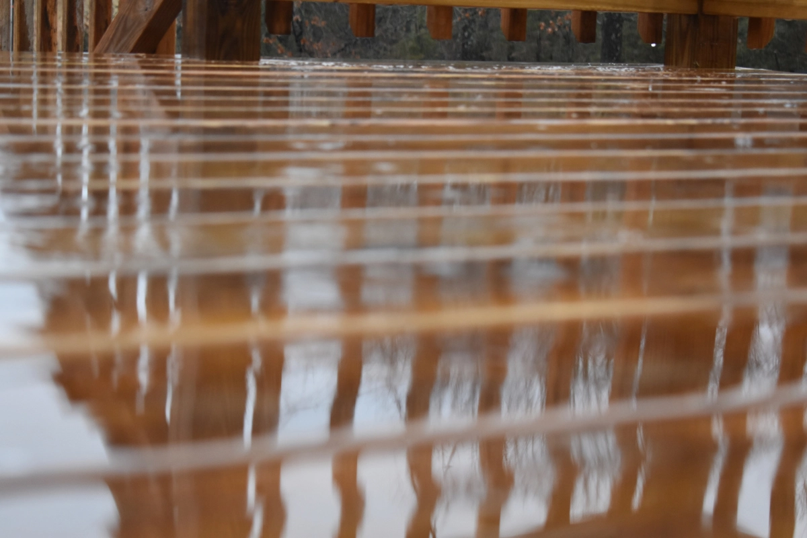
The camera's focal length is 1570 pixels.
Prompt: Tell me by how much the orange-brown wood plank at column 701, row 42 is farther from the camera than the spot at pixel column 78, row 335. [centimeters] Just the number.
Response: 130

Prompt: what is distance of the spot at pixel column 478, row 367 to the camera
[centimeters] Just the number.
Response: 70

Prompt: At what distance from the camera does the spot at pixel column 179, row 359 appear, in centimeters? Just the number.
Response: 69

Prompt: depth of the spot at pixel column 341, row 315
[centimeters] Just the number.
Response: 73

